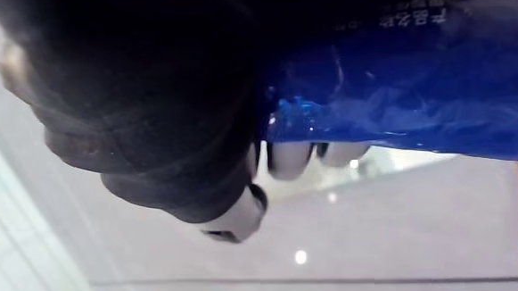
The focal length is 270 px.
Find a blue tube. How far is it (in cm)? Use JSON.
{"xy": [439, 74], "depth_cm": 7.5}
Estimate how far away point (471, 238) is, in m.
0.422
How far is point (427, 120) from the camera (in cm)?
7.9
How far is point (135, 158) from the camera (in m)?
0.068
